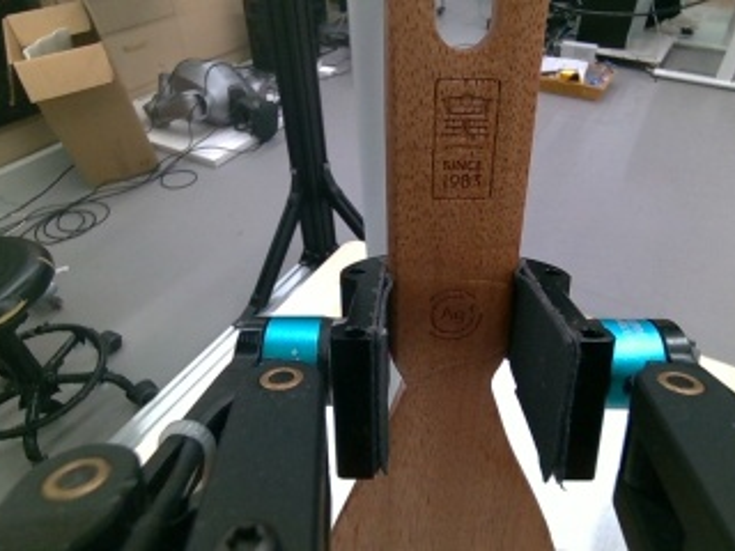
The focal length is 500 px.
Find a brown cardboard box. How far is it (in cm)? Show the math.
Position in the image: (67, 79)
Edge pixels: (42, 111), (116, 74)
Size in pixels = √((116 - 42)² + (111 - 74)²) = 83 px
Real size ≈ 29.0 cm
Distance from the camera = focal length · real size / size in pixels = 500 · 29.0 / 83 = 174.7 cm
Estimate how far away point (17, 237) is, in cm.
102.9
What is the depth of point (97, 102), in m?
1.784
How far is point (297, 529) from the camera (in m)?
0.047
